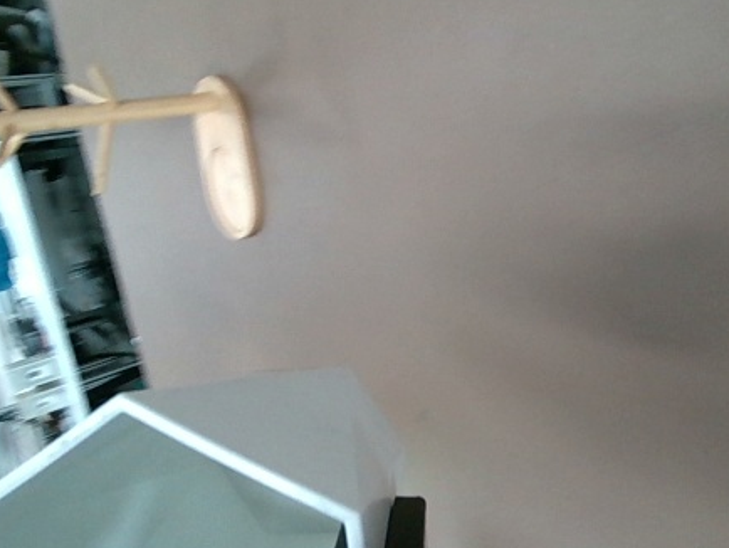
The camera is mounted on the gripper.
pixel (x=555, y=31) range from camera (cm): 46
more remote of pixel (x=434, y=110) and pixel (x=173, y=404): pixel (x=434, y=110)
pixel (x=178, y=131) depth estimate (cm): 108
pixel (x=603, y=325) or pixel (x=237, y=147) farther away: pixel (x=237, y=147)
camera depth of pixel (x=103, y=432) (cm): 15
